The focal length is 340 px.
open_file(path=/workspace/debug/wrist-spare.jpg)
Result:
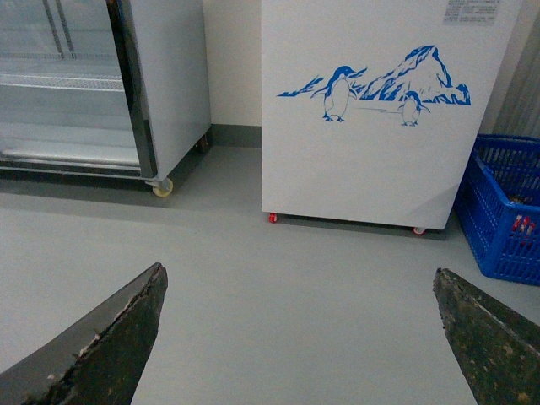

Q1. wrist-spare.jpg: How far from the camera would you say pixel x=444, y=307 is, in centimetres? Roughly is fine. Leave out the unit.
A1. 9

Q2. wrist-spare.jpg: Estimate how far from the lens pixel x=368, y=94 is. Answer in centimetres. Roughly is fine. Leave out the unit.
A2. 72

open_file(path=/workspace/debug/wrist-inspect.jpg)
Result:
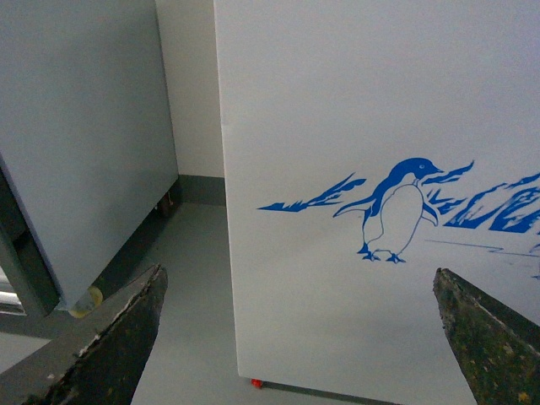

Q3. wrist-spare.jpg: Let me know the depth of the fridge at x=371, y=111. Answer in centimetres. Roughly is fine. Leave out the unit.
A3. 74

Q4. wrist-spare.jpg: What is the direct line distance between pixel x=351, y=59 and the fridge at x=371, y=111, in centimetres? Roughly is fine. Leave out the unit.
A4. 12

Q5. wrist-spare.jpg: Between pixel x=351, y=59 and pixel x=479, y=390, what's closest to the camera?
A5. pixel x=479, y=390

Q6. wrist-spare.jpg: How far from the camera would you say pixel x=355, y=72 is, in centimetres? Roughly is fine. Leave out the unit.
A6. 71

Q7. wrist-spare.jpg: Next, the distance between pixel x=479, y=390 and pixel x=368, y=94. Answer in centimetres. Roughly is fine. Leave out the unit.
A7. 72

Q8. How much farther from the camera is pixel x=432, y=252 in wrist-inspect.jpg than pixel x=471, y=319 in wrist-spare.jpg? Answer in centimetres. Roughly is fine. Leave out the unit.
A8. 25

